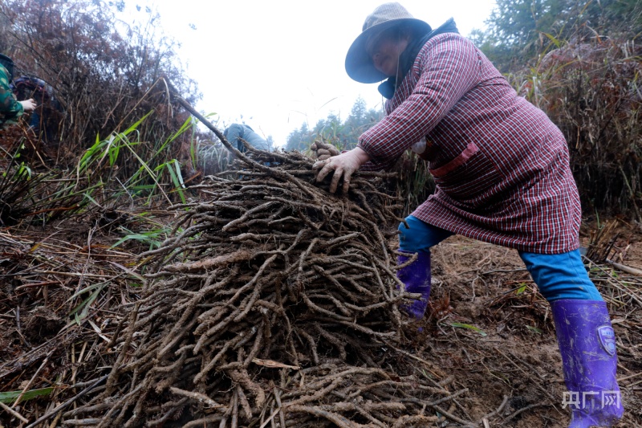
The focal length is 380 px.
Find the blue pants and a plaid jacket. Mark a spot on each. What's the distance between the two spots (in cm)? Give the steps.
Blue pants: pixel (538, 265), depth ≈ 111.4 cm
Plaid jacket: pixel (480, 152), depth ≈ 118.5 cm
Offset in the image plane ≈ 36.9 cm
Depth offset = 118.5 - 111.4 = 7.1 cm
Total distance = √(offset in the image plane² + depth offset²) = √(36.9² + 7.1²) = 37.6 cm
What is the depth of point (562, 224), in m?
1.10
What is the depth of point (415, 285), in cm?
144.9
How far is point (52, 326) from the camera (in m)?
1.13
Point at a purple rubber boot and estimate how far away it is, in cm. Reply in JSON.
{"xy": [587, 361], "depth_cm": 102.2}
